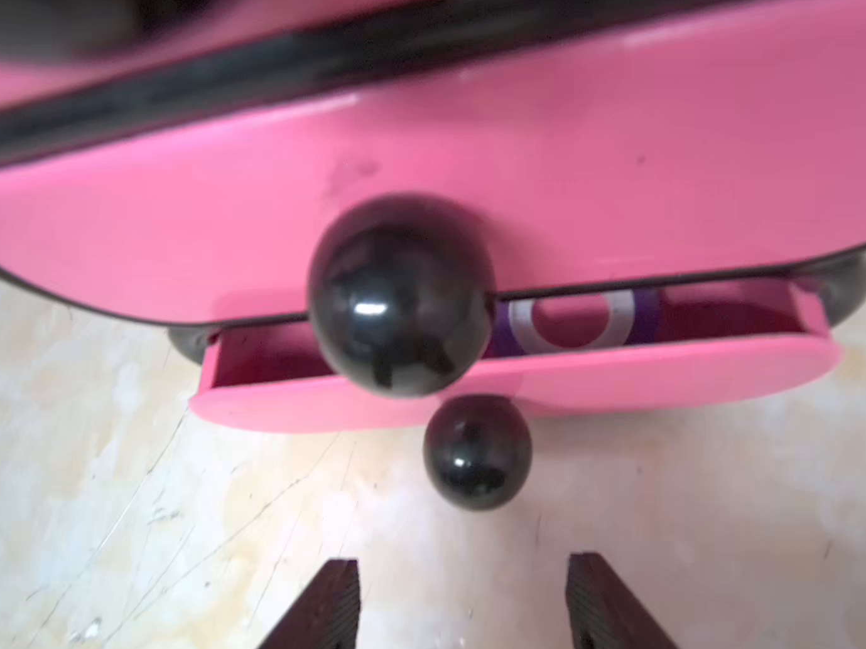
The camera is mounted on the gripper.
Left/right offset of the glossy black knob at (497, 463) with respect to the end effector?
right: 0.9 centimetres
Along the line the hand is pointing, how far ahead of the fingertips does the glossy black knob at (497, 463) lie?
roughly 1.5 centimetres
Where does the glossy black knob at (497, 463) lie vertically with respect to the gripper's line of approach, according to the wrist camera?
up: 2.1 centimetres
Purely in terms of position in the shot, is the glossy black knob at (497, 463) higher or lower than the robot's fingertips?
higher
